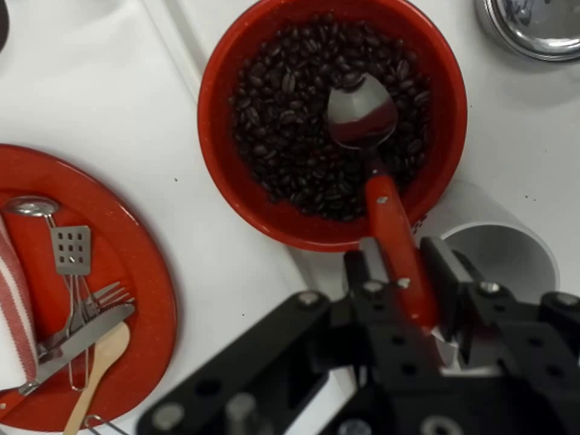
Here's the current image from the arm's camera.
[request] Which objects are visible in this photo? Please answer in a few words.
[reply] Bowl, dark beans, spoons, plate, knife, fork, slotted turner, striped cloth, white cup, shiny metal object, gripper.
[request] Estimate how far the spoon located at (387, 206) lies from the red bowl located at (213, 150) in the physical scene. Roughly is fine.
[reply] It's about 13 cm.
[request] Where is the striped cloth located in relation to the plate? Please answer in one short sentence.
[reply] The striped cloth is on the red plate.
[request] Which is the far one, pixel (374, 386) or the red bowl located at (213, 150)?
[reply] My answer is the red bowl located at (213, 150).
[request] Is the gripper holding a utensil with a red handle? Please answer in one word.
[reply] Yes
